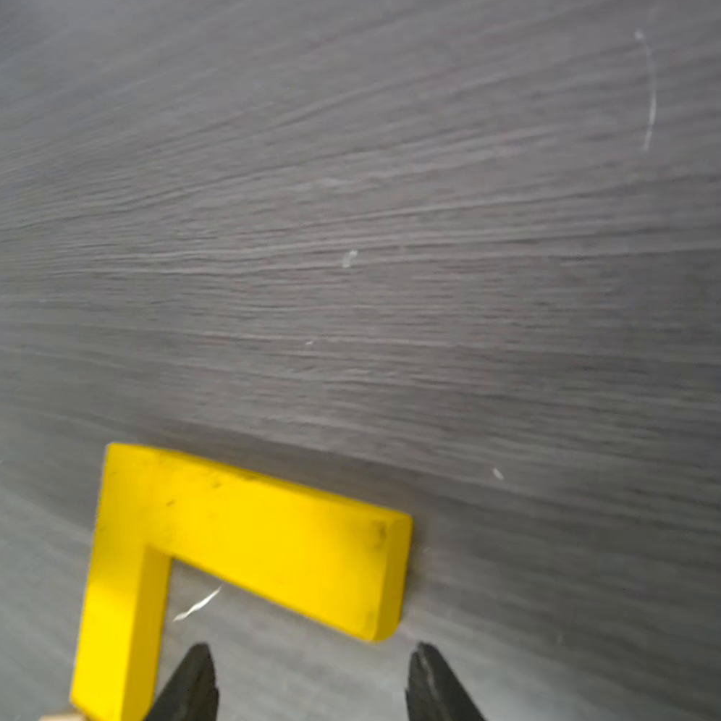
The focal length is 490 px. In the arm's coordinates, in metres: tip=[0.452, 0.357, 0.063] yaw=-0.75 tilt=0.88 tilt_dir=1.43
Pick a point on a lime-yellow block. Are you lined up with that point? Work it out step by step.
Lime-yellow block: pixel (313, 549)
Where the gripper would land if lowered vertically: (397, 632)
Error right in the image ≈ -0.022 m
Error up in the image ≈ 0.018 m
Image right, in the arm's axes = (cos(yaw), sin(yaw)) = (cos(-0.75), sin(-0.75)) = (0.732, -0.682)
Image up, in the arm's axes = (-sin(yaw), cos(yaw)) = (0.682, 0.732)
Move = error right × image right + error up × image up = -0.022 × (0.732, -0.682) + 0.018 × (0.682, 0.732) = (-0.004, 0.028) m
Target = tip + move = (0.452, 0.357) + (-0.004, 0.028) = (0.448, 0.385) m
Distance to move = √((-0.004)² + 0.028²) = 0.028 m
Lined up (within 0.02 m)? 0.028 ≥ 0.02, so no
